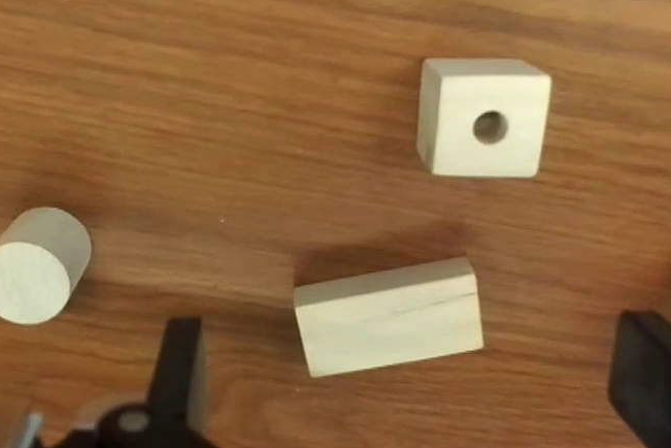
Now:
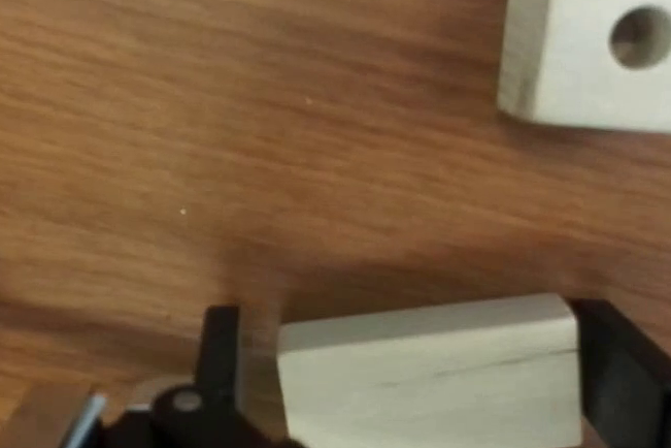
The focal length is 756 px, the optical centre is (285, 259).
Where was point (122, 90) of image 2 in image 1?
[179, 148]
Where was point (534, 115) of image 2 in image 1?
[434, 170]
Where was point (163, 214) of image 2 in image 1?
[208, 223]
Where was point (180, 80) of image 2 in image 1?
[217, 141]
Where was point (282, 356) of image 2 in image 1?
[297, 308]
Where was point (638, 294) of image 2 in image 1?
[508, 255]
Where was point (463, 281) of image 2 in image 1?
[400, 253]
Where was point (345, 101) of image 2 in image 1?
[322, 149]
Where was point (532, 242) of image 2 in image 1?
[442, 227]
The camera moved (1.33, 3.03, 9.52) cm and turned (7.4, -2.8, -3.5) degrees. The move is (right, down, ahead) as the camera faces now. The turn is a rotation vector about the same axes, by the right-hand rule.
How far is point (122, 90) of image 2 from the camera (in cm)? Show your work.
Match in image 1: (179, 148)
Lens distortion: small
With the camera's turn undone = (179, 148) rotated by (-7.4, 2.8, 3.5) degrees = (221, 242)
Disparity in y = 242 - 90 = 152 px
Pixels from centre = 242 - 259 = -17 px
Depth = (focal length * move down - pixels from centre * move ahead) / disparity = (756 * 3.03 - (-17) * 9.52) / 152 = (2290.68 - (-161.84)) / 152 = 2452.52 / 152 = 16.1 cm
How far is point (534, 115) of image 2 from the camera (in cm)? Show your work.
Match in image 1: (434, 170)
Lens distortion: small
With the camera's turn undone = (434, 170) rotated by (-7.4, 2.8, 3.5) degrees = (474, 278)
Disparity in y = 278 - 115 = 163 px
Pixels from centre = 278 - 259 = 19 px
Depth = (focal length * move down - pixels from centre * move ahead) / disparity = (756 * 3.03 - 19 * 9.52) / 163 = (2290.68 - 180.88) / 163 = 2109.8 / 163 = 12.9 cm
